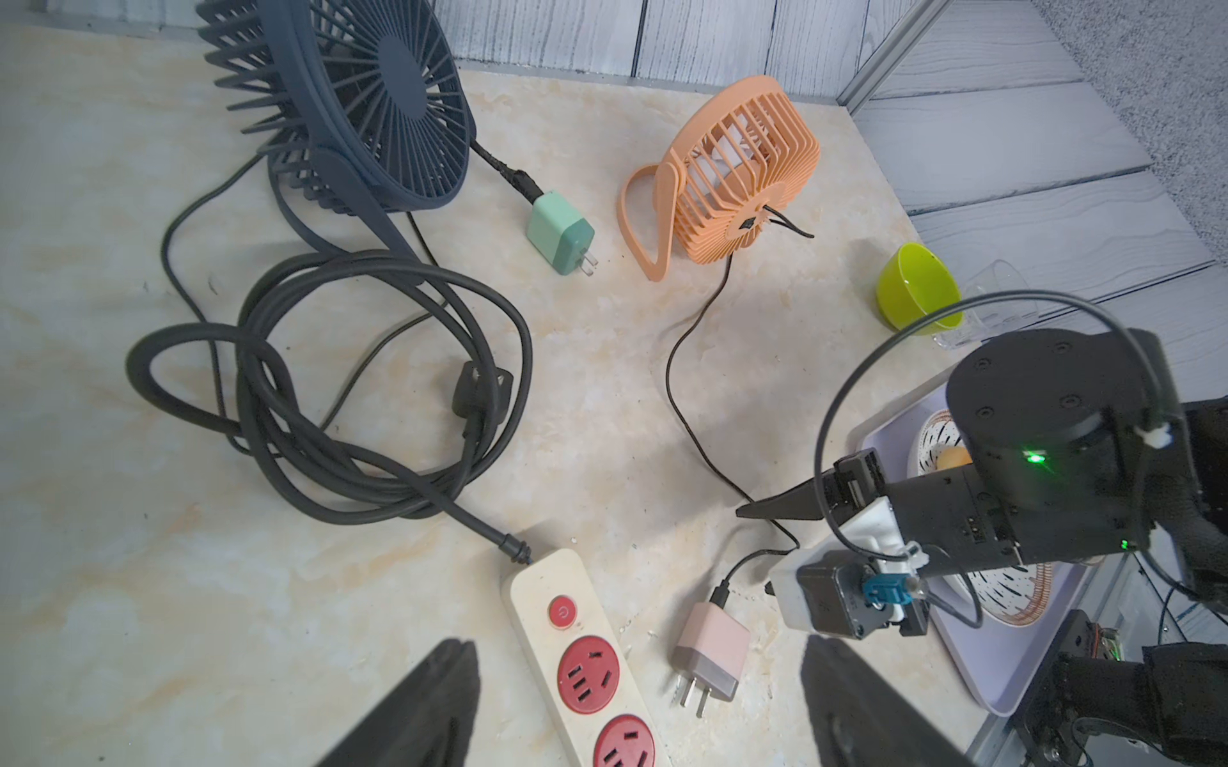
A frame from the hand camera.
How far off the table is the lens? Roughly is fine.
It's 29 cm up.
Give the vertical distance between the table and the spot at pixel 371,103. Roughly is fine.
It's 9 cm up.
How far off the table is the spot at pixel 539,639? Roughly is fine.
It's 3 cm up.
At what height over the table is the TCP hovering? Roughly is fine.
The drop is 19 cm.
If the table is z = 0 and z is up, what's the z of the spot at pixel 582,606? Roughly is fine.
Its height is 3 cm.
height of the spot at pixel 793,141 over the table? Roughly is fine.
Its height is 13 cm.
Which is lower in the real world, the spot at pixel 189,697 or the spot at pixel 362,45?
The spot at pixel 189,697 is lower.
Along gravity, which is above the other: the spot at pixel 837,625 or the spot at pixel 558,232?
It's the spot at pixel 837,625.
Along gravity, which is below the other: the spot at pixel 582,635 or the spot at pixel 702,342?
It's the spot at pixel 702,342.
